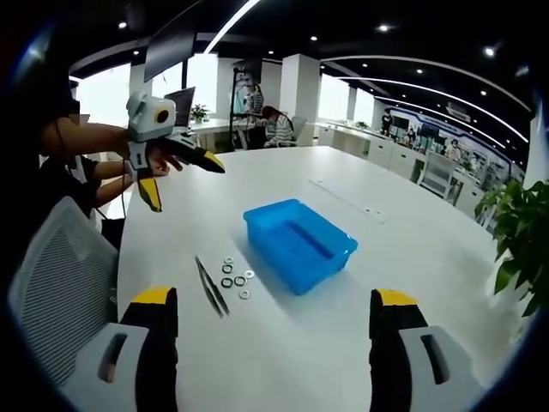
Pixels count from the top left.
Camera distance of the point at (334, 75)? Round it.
4.1 metres
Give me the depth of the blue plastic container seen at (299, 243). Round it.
0.3 metres
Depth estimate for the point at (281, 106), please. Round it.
4.0 metres
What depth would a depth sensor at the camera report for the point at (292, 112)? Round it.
3.8 metres
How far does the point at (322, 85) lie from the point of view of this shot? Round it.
4.2 metres
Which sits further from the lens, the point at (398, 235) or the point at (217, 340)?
The point at (398, 235)
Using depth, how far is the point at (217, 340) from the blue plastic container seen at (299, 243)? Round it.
0.2 metres
